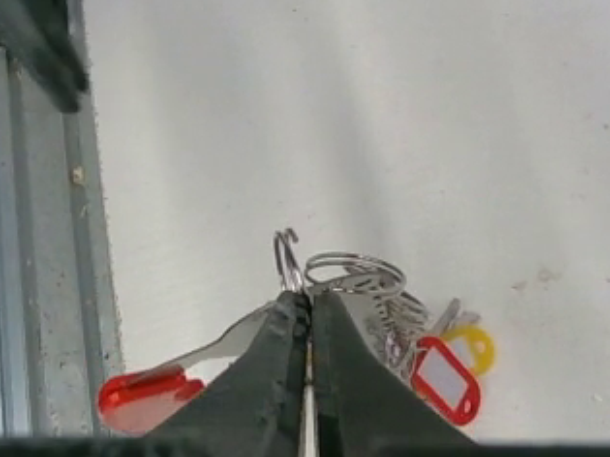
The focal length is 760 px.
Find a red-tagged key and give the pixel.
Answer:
(442, 378)

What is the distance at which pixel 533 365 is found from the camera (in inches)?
13.08

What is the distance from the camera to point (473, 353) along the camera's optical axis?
0.338 m

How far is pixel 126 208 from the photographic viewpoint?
0.384m

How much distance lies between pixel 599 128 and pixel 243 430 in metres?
0.328

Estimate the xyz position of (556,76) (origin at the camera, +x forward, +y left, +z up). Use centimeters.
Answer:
(37.6, -12.7, 7.7)

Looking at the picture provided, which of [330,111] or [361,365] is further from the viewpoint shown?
[330,111]

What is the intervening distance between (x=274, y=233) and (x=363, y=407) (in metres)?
0.282

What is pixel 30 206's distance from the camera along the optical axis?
1.296ft

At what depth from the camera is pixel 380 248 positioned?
0.359 meters

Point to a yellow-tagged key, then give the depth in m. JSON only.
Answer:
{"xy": [473, 341], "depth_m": 0.339}

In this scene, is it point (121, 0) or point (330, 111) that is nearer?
point (330, 111)

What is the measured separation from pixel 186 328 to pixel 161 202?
67 mm

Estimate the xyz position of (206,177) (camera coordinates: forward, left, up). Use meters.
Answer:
(0.384, 0.050, 0.026)

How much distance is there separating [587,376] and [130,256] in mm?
221

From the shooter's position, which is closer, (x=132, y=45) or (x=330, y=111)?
(x=330, y=111)

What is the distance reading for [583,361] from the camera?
0.330m

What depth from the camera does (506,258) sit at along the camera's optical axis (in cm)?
35.0

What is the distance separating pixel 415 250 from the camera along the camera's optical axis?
35.7 centimetres
